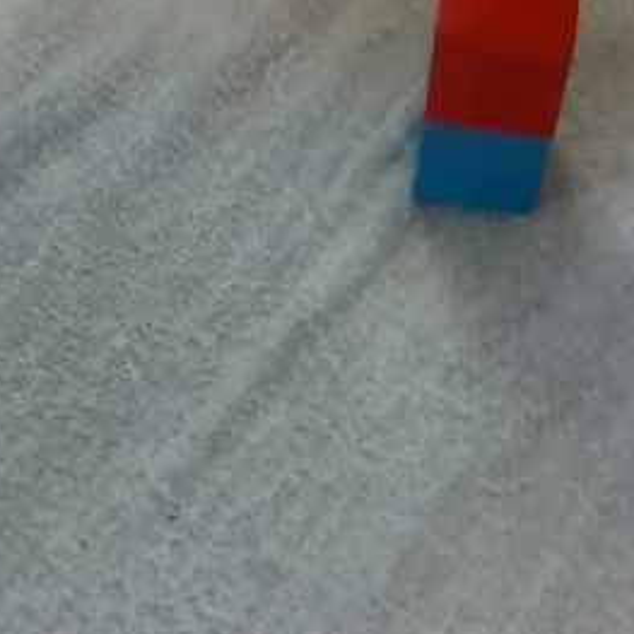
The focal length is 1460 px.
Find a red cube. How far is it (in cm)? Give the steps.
Position in the image: (509, 30)
Opposite edges: (436, 23), (575, 40)
Size in the image = √((575 − 436)² + (40 − 23)²) = 140 px
Real size ≈ 3.8 cm
Depth = focal length × real size / size in the image = 1460 × 3.8 / 140 = 39.6 cm
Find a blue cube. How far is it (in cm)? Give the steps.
Position in the image: (480, 165)
Opposite edges: (415, 164), (540, 179)
Size in the image = √((540 − 415)² + (179 − 164)²) = 126 px
Real size ≈ 3.8 cm
Depth = focal length × real size / size in the image = 1460 × 3.8 / 126 = 44.0 cm
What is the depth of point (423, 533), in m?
0.403
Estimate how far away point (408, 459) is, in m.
0.415
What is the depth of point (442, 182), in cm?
45.6
